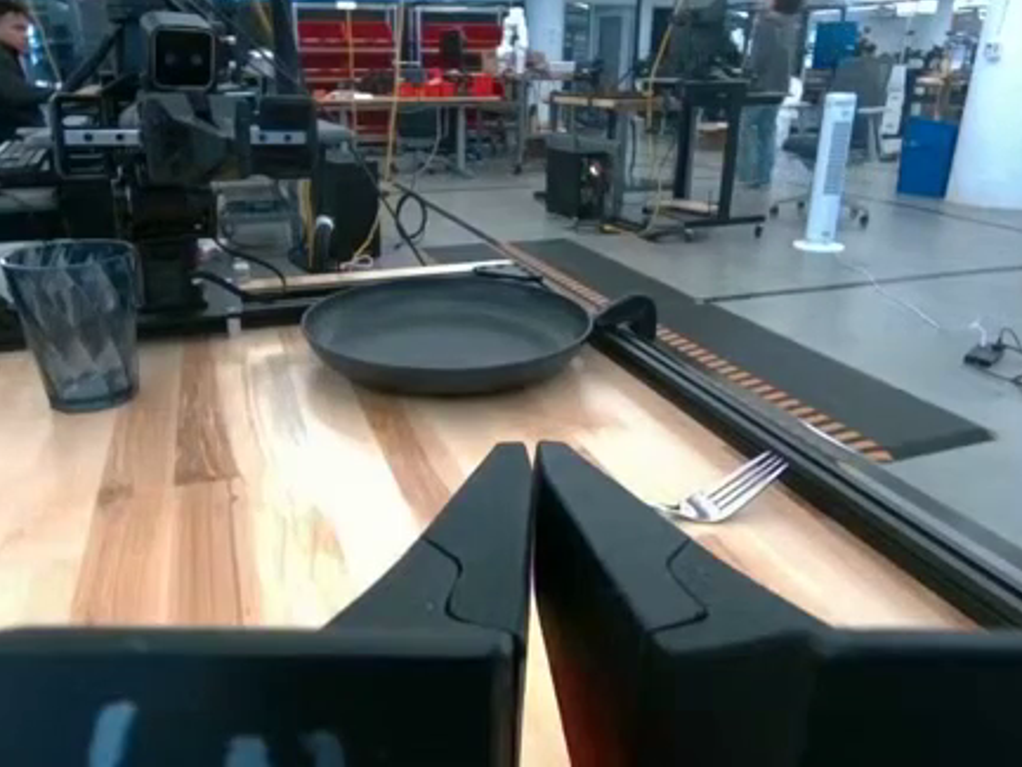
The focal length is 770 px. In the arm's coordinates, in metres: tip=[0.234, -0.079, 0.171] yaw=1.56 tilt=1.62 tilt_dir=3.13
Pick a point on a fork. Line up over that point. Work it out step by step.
Fork: pixel (709, 508)
Going straight down, the gripper lands: below the picture
Gap right in the picture ≈ 0.133 m
Gap up in the picture ≈ 0.291 m
Picture right, in the arm's axes = (cos(yaw), sin(yaw)) = (cos(1.56), sin(1.56)) = (0.011, 1.000)
Picture up, in the arm's axes = (-sin(yaw), cos(yaw)) = (-1.000, 0.011)
Move = gap right × picture right + gap up × picture up = 0.133 × (0.011, 1.000) + 0.291 × (-1.000, 0.011) = (-0.290, 0.136) m
New position = tip + move = (0.234, -0.079) + (-0.290, 0.136) = (-0.056, 0.057) m
Distance to move = √((-0.290)² + 0.136²) = 0.320 m
Lined up already (within 0.02 m)? 0.320 ≥ 0.02, so no
